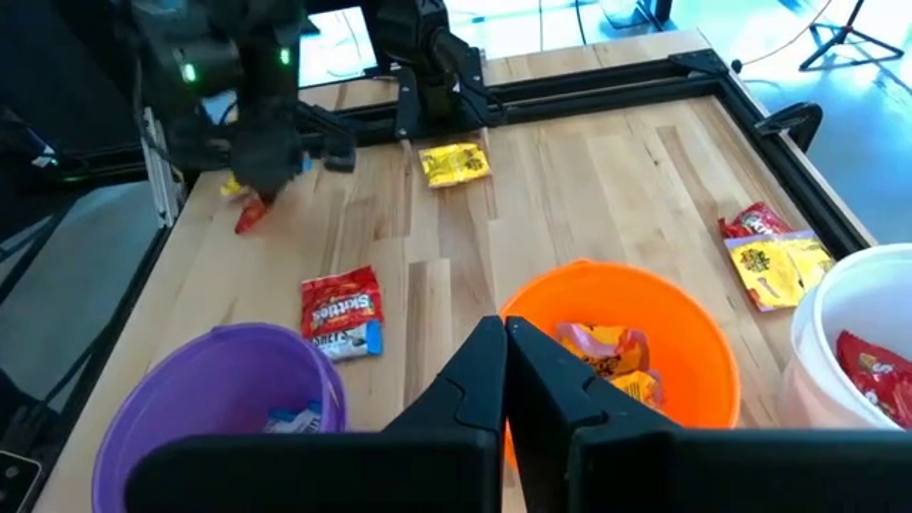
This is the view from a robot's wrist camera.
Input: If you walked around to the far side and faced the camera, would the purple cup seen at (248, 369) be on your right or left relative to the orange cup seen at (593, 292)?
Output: right
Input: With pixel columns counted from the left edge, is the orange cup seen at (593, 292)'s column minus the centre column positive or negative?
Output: positive
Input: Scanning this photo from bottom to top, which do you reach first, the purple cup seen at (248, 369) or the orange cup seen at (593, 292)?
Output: the purple cup
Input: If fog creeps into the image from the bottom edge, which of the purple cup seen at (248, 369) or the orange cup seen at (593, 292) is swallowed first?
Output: the purple cup
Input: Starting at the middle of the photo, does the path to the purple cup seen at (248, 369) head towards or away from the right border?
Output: away from
